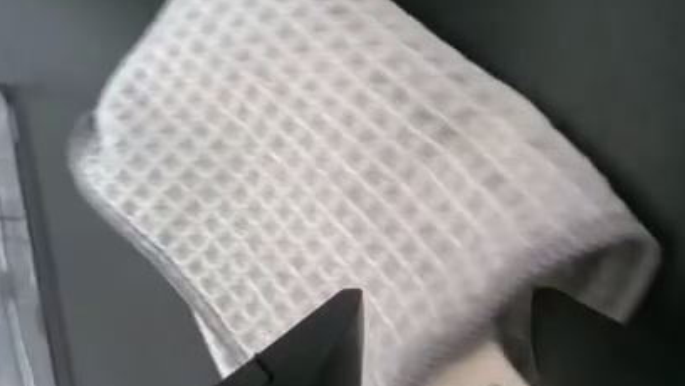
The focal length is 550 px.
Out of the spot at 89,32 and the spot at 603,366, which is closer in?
the spot at 603,366

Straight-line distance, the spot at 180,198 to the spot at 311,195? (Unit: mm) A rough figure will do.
approx. 49 millimeters

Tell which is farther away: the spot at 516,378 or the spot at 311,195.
the spot at 311,195

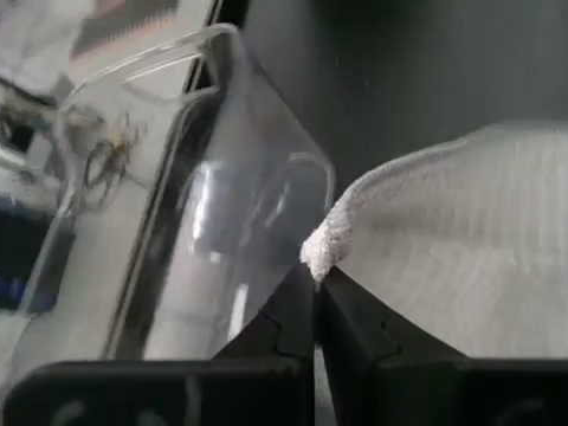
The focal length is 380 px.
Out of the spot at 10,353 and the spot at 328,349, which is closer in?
the spot at 328,349

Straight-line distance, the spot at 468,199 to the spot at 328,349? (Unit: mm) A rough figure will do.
approx. 128 millimeters

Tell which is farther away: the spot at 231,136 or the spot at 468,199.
the spot at 231,136

